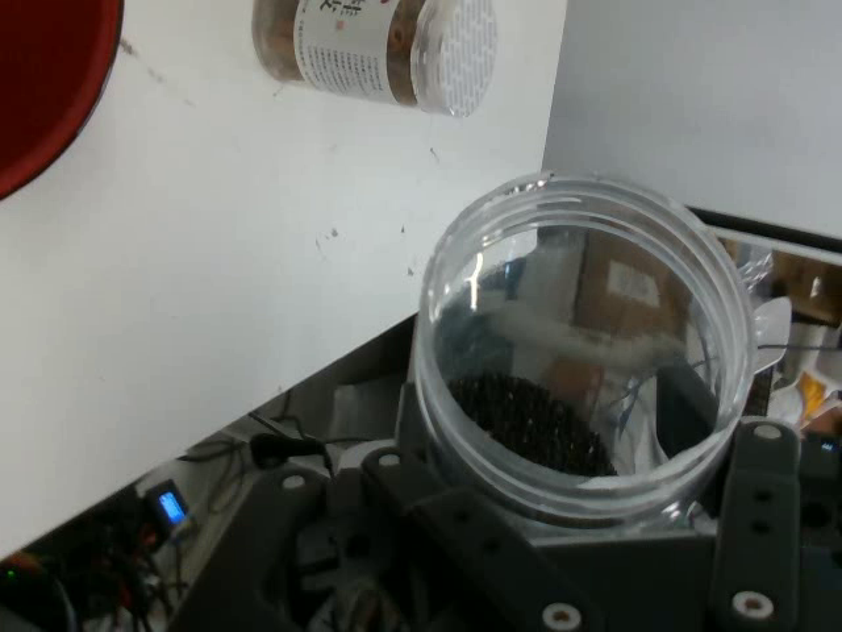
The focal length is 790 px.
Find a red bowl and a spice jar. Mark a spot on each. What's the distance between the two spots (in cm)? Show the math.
Red bowl: pixel (59, 42), depth ≈ 28.7 cm
Spice jar: pixel (416, 53), depth ≈ 39.6 cm
Offset in the image plane ≈ 13.1 cm
Depth offset = 39.6 − 28.7 = 10.9 cm
Distance = √(offset in the image plane² + depth offset²) = √(13.1² + 10.9²) = 17.0 cm
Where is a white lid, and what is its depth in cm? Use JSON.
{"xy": [454, 46], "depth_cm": 39.8}
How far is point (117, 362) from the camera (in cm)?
41.8
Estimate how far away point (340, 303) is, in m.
0.594
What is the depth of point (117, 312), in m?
0.409
